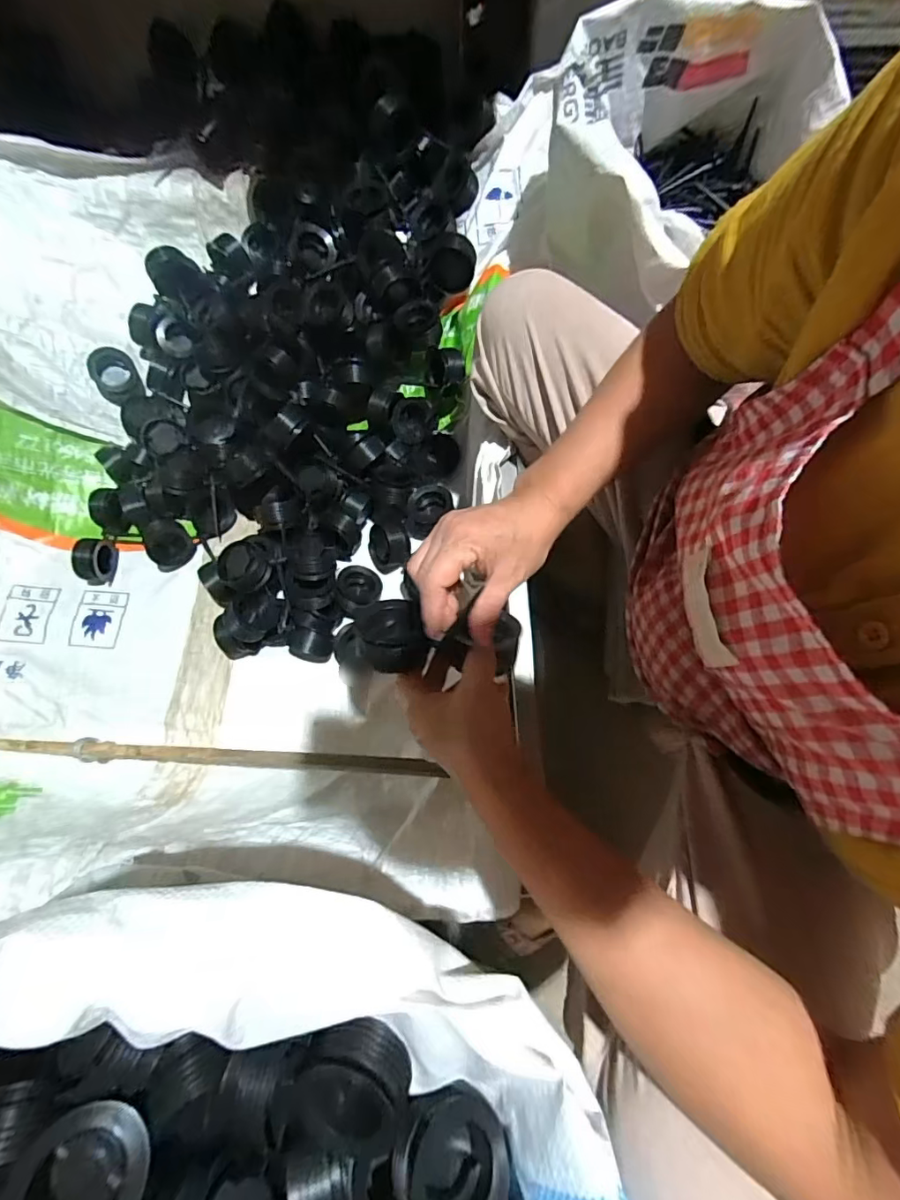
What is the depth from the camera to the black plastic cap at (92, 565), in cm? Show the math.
Edge pixels: (71, 562), (118, 562)
Physical size across the view: about 6.5 cm
Size in the image = 118 - 71 = 47 px
Focal length: about 510 px
Depth = focal length * physical size / size in the image = 510 * 6.5 / 47 = 70.5 cm
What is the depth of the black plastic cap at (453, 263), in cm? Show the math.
Edge pixels: (451, 232), (451, 294)
Physical size across the view: about 7.5 cm
Size in the image = 294 - 232 = 62 px
Depth = focal length * physical size / size in the image = 510 * 7.5 / 62 = 61.7 cm
